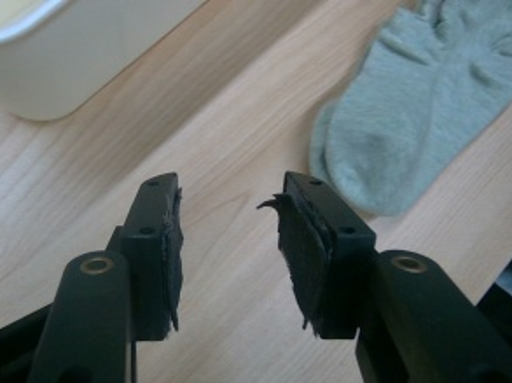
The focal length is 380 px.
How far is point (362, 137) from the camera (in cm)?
17.8
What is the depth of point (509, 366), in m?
0.05
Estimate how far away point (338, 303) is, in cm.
7.8
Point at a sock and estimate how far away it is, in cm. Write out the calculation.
Position in the image: (428, 105)
Opposite edges: (372, 44), (471, 140)
Size in pixels = sqrt((471 - 372)^2 + (140 - 44)^2) = 138 px
Physical size ≈ 7.7 cm
Distance = focal length * physical size / size in pixels = 380 * 7.7 / 138 = 21.2 cm
